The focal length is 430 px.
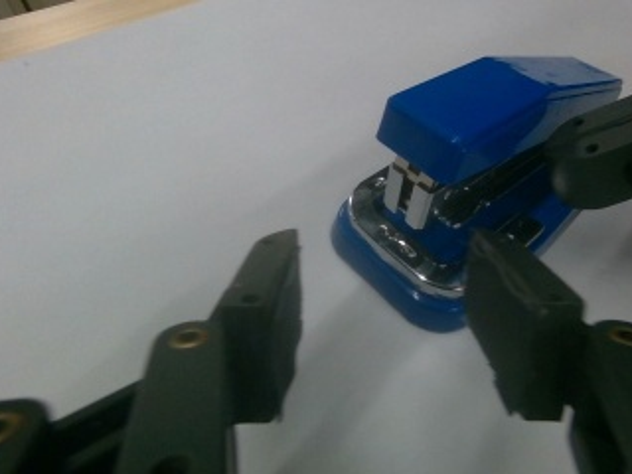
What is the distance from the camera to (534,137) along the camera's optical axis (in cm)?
11.7

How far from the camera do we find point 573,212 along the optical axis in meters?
0.150

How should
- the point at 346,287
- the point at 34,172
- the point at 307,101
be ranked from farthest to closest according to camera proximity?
the point at 307,101 > the point at 34,172 > the point at 346,287

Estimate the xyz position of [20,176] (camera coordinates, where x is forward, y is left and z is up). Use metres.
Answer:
(0.171, 0.113, 0.023)

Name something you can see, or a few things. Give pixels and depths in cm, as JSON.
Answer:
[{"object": "stapler", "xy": [474, 109], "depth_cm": 10.2}]

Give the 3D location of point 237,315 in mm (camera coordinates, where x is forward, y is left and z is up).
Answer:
(72, 13, -13)

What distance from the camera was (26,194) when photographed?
0.541ft

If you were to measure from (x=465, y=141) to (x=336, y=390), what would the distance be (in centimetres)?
7.3

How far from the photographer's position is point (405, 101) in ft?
0.330

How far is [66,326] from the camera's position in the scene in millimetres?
131

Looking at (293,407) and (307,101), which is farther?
(307,101)

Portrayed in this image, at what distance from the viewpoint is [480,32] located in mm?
243

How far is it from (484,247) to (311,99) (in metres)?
0.139

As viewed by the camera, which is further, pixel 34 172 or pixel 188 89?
pixel 188 89

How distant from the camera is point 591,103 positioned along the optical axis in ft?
0.415

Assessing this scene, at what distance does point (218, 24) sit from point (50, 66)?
0.088 metres

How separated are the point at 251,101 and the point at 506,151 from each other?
12.8 centimetres

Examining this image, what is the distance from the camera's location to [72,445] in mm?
64
